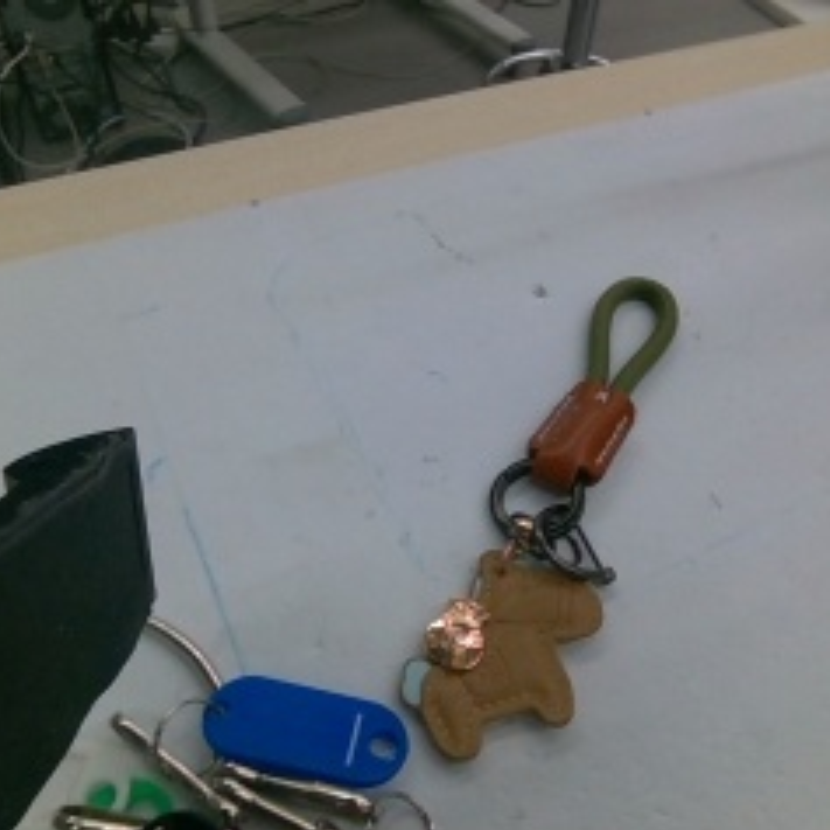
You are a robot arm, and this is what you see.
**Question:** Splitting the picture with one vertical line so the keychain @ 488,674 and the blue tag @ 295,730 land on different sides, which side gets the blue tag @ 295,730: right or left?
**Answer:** left

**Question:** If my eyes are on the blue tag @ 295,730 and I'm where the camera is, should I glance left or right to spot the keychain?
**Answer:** right

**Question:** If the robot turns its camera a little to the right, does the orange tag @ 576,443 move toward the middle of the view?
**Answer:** yes

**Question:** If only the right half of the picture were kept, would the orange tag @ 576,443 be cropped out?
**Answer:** no

